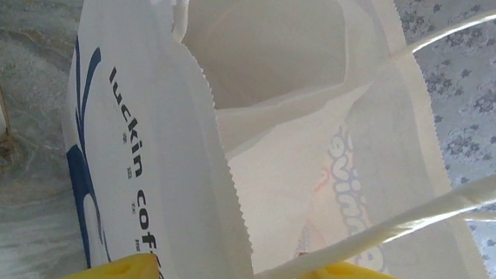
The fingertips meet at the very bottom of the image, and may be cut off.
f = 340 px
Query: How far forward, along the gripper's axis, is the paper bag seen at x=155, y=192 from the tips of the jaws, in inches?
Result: Roughly 1.5 in ahead of the tips.
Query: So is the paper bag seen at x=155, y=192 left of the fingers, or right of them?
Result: Looks like left.
